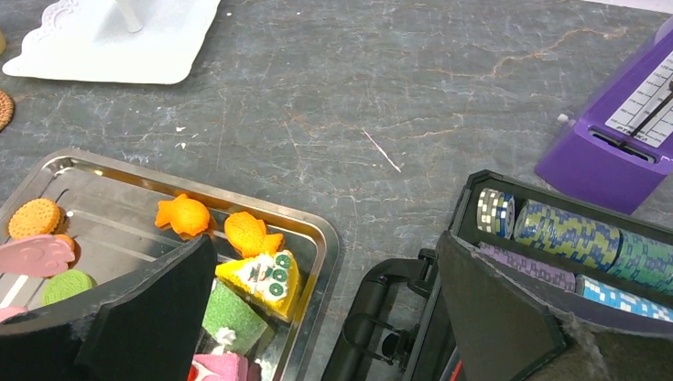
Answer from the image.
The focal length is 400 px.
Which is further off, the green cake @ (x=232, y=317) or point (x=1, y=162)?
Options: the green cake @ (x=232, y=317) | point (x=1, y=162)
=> point (x=1, y=162)
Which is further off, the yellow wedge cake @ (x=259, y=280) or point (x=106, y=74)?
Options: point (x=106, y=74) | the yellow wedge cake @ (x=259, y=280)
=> point (x=106, y=74)
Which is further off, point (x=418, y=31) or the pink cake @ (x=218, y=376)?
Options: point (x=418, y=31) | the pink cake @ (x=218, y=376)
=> point (x=418, y=31)
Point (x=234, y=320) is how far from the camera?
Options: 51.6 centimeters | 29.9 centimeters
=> 29.9 centimeters
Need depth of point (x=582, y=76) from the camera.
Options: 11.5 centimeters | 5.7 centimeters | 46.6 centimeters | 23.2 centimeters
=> 46.6 centimeters
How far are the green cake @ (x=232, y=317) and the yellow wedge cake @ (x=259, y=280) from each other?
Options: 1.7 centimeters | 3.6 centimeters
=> 3.6 centimeters
